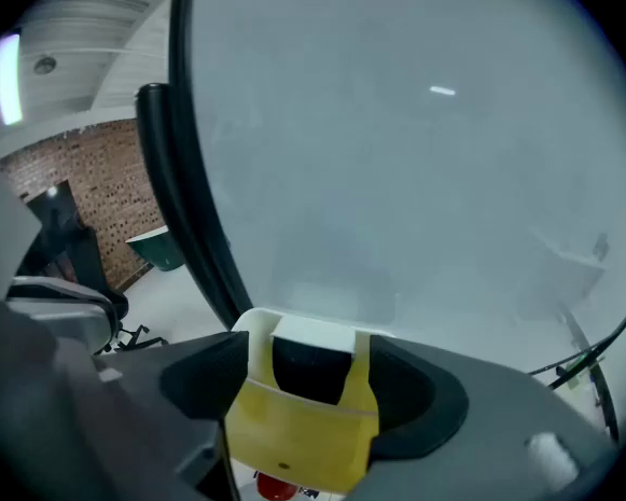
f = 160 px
- Could you work out the distance between point (307, 199) and point (293, 261) in cm? Round it. Digits only.
= 4
- Could you work out the distance between point (211, 296) and point (250, 304) in cm? Round it. Digits only.
= 3
- Could you work out the distance between point (342, 273) and point (287, 177) in cm? Round it. Digits only.
= 5
- From this vantage point, how far off is point (250, 304) in cm? Round it. Digits only.
= 12
- How far off is point (307, 199) from whoever took this picture in cm? Round it. Digits only.
= 7
- Estimate the camera's range to point (211, 296). (in cm) Round it. Digits only.
= 11
- Where along the depth axis is point (191, 204), counting from the camera in cm? Round it. Digits only.
= 8
